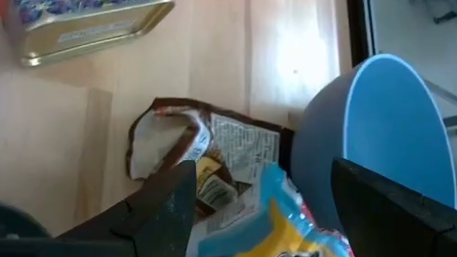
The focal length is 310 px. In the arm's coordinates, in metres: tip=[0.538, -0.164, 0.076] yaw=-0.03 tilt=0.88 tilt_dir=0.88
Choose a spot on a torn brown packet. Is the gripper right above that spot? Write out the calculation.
Torn brown packet: at (185, 130)
Going straight down, the gripper lands at: (267, 177)
Error right in the image ≈ -0.014 m
Error up in the image ≈ 0.025 m
Image right, in the arm's axes = (cos(yaw), sin(yaw)) = (cos(-0.03), sin(-0.03)) = (1.000, -0.030)
Image up, in the arm's axes = (-sin(yaw), cos(yaw)) = (0.030, 1.000)
Move = error right · image right + error up · image up = -0.014 · (1.000, -0.030) + 0.025 · (0.030, 1.000) = (-0.013, 0.025) m
Target = tip + move = (0.538, -0.164) + (-0.013, 0.025) = (0.525, -0.139) m
Distance to move = √((-0.013)² + 0.025²) = 0.028 m
Lined up (within 0.02 m)? 0.028 ≥ 0.02, so no
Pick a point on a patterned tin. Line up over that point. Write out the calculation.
Patterned tin: at (76, 4)
Going straight down, the gripper lands at: (267, 177)
Error right in the image ≈ -0.067 m
Error up in the image ≈ 0.062 m
Image right, in the arm's axes = (cos(yaw), sin(yaw)) = (cos(-0.03), sin(-0.03)) = (1.000, -0.030)
Image up, in the arm's axes = (-sin(yaw), cos(yaw)) = (0.030, 1.000)
Move = error right · image right + error up · image up = -0.067 · (1.000, -0.030) + 0.062 · (0.030, 1.000) = (-0.065, 0.064) m
Target = tip + move = (0.538, -0.164) + (-0.065, 0.064) = (0.473, -0.100) m
Distance to move = √((-0.065)² + 0.064²) = 0.091 m
Lined up before the move (within 0.02 m)? 0.091 ≥ 0.02, so no
